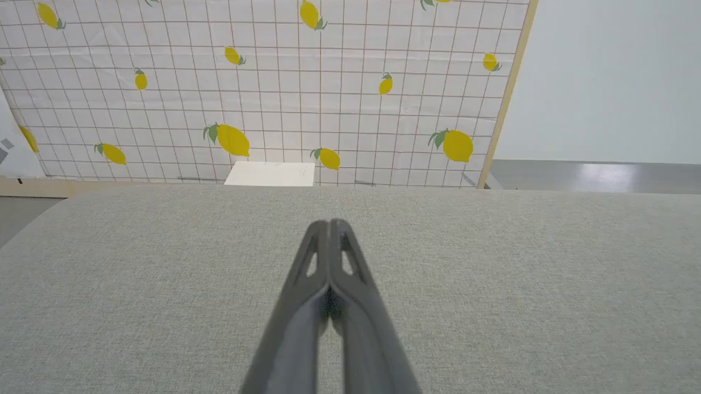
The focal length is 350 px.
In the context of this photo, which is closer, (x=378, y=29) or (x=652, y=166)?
(x=378, y=29)

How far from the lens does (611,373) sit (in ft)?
0.77

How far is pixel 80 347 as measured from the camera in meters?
0.22

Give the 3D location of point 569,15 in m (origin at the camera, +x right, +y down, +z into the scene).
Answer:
(0.556, -0.464, 0.937)

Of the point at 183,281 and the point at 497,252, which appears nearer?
the point at 183,281

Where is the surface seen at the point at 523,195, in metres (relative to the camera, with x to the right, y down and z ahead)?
(0.210, -0.002, 0.447)

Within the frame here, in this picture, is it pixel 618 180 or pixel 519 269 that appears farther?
pixel 618 180

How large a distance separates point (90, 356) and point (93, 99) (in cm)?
82.1

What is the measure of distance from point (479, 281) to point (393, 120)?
0.64 meters

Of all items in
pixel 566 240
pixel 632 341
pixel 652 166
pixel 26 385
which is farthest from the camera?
pixel 652 166

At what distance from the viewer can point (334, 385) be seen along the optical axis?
213mm

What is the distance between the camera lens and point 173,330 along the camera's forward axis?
0.781 feet

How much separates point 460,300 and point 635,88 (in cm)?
112.8

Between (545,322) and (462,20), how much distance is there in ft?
2.28

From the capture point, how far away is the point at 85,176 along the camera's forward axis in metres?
0.92

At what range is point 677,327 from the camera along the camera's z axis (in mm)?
268

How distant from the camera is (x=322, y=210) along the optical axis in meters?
0.38

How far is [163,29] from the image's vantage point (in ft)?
2.40

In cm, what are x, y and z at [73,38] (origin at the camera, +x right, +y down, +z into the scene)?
(-62.5, -36.1, 72.1)

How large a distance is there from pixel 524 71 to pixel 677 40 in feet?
1.36

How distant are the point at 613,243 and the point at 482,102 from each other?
1.909 ft

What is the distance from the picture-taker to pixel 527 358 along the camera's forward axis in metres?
0.24

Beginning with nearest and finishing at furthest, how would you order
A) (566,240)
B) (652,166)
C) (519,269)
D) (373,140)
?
(519,269) < (566,240) < (373,140) < (652,166)
